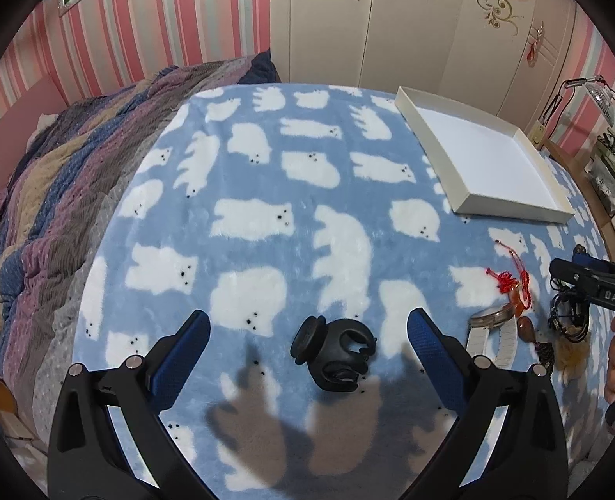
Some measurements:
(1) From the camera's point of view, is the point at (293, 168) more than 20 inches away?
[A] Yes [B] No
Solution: B
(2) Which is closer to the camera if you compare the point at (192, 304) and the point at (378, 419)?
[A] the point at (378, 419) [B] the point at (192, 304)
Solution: A
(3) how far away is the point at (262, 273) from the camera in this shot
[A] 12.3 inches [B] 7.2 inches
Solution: B
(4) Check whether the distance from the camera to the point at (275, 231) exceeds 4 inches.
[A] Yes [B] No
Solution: A
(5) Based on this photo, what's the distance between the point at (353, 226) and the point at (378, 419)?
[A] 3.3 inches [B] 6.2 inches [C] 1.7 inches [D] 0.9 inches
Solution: B
